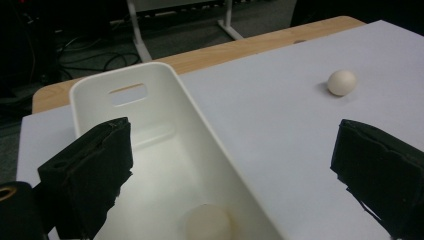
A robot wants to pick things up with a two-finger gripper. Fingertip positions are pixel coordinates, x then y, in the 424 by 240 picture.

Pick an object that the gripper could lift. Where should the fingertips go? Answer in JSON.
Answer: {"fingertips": [[317, 87], [359, 90]]}

